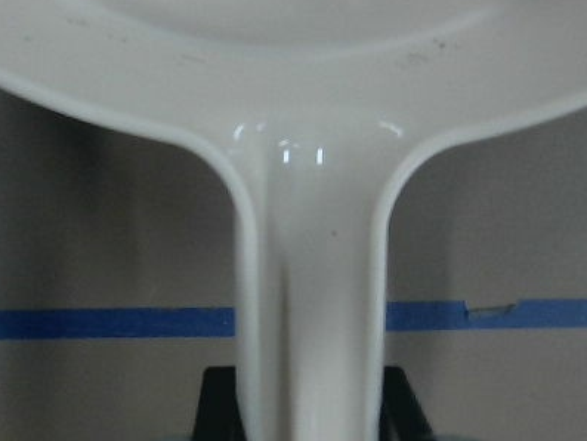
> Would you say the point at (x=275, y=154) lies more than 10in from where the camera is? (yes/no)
No
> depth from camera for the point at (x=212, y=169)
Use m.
0.200m
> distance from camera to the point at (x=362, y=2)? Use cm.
18.2cm
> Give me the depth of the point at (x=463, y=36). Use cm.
17.6cm
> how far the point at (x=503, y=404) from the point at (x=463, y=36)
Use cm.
12.3cm
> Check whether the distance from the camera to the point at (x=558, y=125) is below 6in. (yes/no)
No
